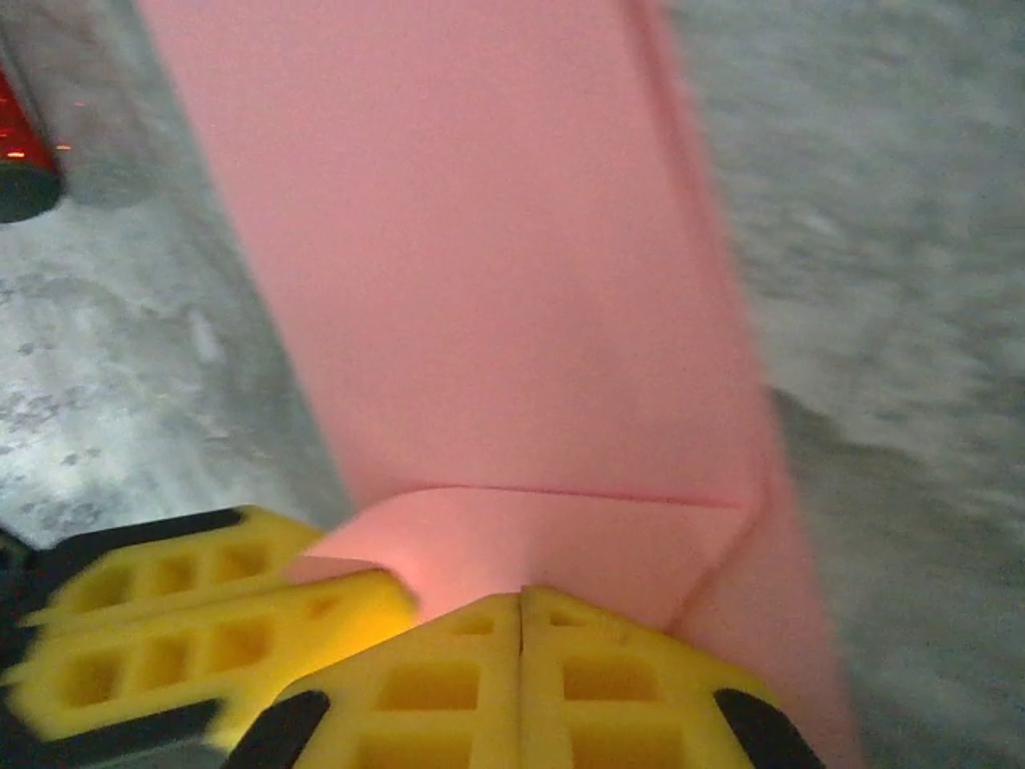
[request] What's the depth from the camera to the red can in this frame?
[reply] 0.245 meters
